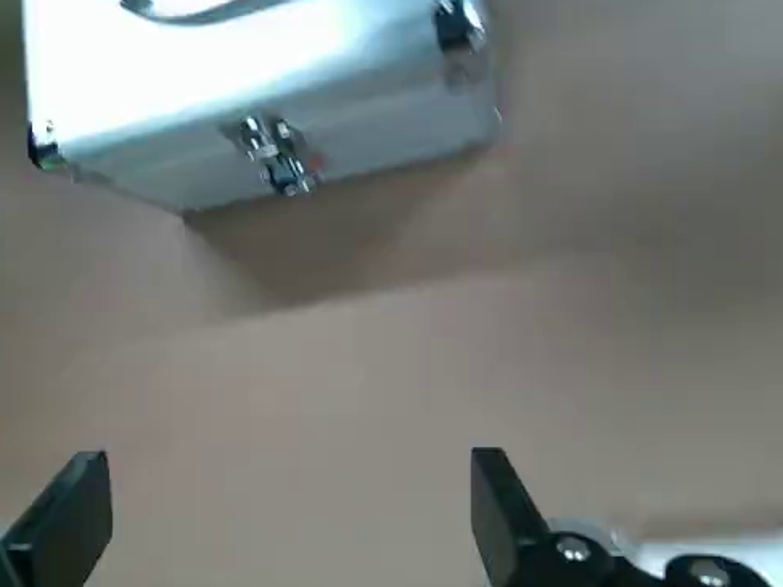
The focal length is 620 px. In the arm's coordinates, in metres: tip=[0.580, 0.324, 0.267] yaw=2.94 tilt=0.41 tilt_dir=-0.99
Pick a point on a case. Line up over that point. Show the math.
Case: at (254, 21)
Where the gripper would land: (436, 387)
Error right in the image ≈ -0.061 m
Error up in the image ≈ 0.183 m
Image right, in the arm's axes = (cos(yaw), sin(yaw)) = (cos(2.94), sin(2.94)) = (-0.980, 0.200)
Image up, in the arm's axes = (-sin(yaw), cos(yaw)) = (-0.200, -0.980)
Move = error right × image right + error up × image up = -0.061 × (-0.980, 0.200) + 0.183 × (-0.200, -0.980) = (0.023, -0.192) m
Goal = tip + move = (0.580, 0.324) + (0.023, -0.192) = (0.603, 0.132) m
Length of the move = √(0.023² + (-0.192)²) = 0.193 m
Lined up before moving (within 0.02 m)? 0.193 ≥ 0.02, so no
